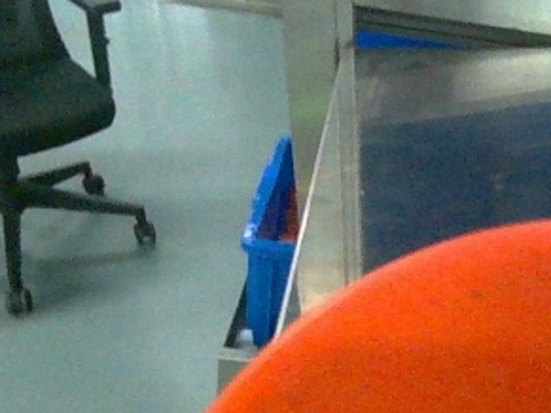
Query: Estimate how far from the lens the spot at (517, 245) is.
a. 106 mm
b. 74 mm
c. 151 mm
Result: b
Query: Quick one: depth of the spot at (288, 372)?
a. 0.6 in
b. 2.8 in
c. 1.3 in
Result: b
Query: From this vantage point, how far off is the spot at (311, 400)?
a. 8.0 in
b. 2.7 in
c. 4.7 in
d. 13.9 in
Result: b
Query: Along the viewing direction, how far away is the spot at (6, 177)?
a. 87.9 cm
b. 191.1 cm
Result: b
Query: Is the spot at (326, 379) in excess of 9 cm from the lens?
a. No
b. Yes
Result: a
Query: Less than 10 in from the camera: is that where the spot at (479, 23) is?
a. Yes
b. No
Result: b
